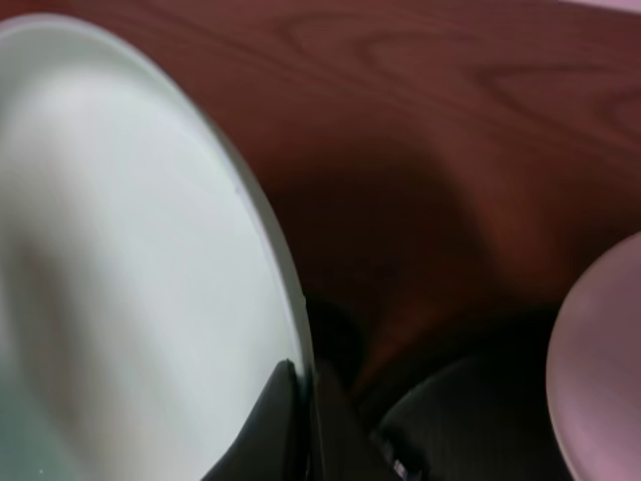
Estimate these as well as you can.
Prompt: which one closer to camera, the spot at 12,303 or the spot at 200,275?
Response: In the depth comparison of the spot at 12,303 and the spot at 200,275, the closer one is the spot at 200,275.

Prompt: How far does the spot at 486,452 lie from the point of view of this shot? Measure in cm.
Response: Looking through the camera, the spot at 486,452 is about 24.4 centimetres away.

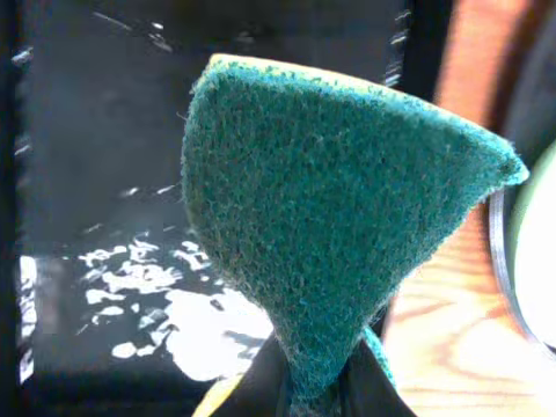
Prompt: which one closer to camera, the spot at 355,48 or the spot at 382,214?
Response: In the depth comparison of the spot at 355,48 and the spot at 382,214, the closer one is the spot at 382,214.

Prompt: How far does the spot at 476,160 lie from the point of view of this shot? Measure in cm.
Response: Looking through the camera, the spot at 476,160 is about 6.6 centimetres away.

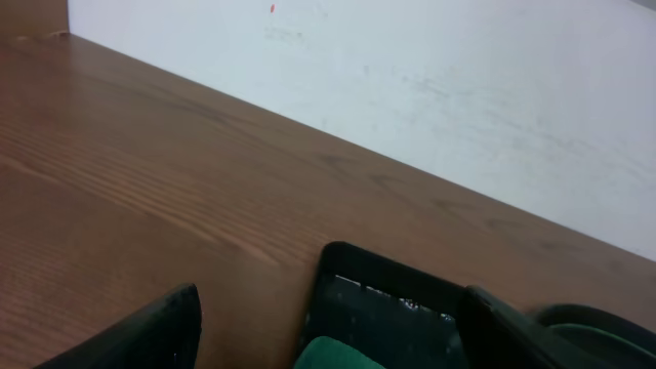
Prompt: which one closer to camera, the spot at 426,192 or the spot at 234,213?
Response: In the depth comparison of the spot at 426,192 and the spot at 234,213, the closer one is the spot at 234,213.

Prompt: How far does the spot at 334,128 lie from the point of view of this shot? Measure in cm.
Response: Looking through the camera, the spot at 334,128 is about 60.9 centimetres away.

